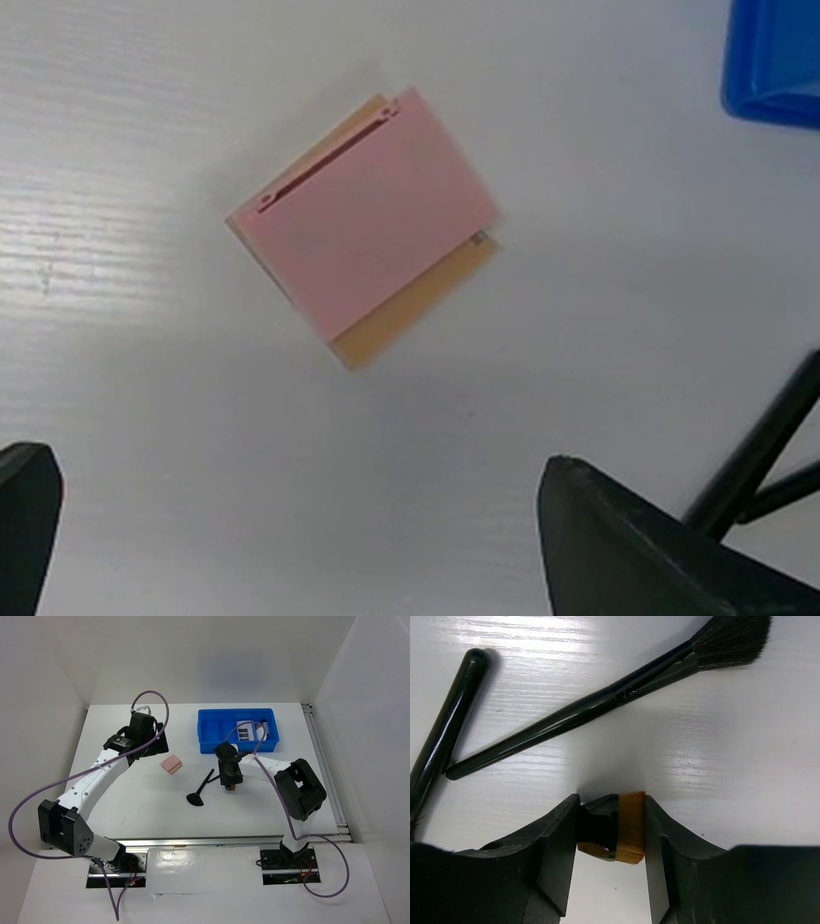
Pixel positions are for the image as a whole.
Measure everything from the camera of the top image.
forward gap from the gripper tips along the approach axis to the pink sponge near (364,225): 6.0 inches
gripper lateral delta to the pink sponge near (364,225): right by 0.6 inches
